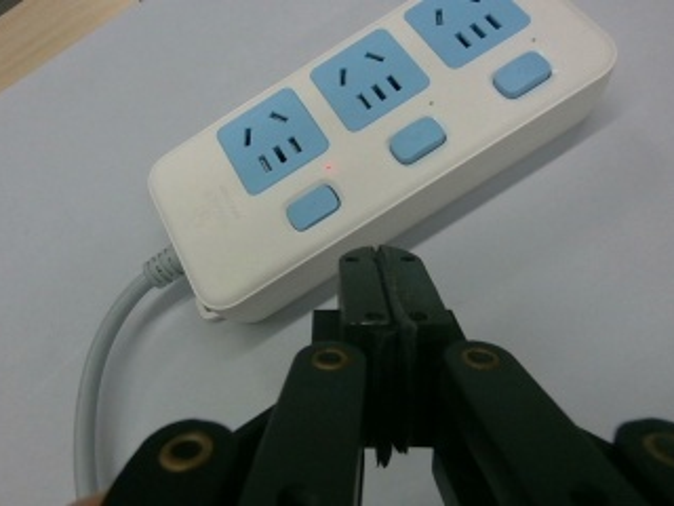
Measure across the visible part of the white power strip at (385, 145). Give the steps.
True size ≈ 7.4 cm
Edge pixels: (327, 51), (428, 213)
Size in pixels = √((428 - 327)² + (213 - 51)²) = 191 px
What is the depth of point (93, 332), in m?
0.192
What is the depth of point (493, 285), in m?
0.164
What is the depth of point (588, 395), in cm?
14.7
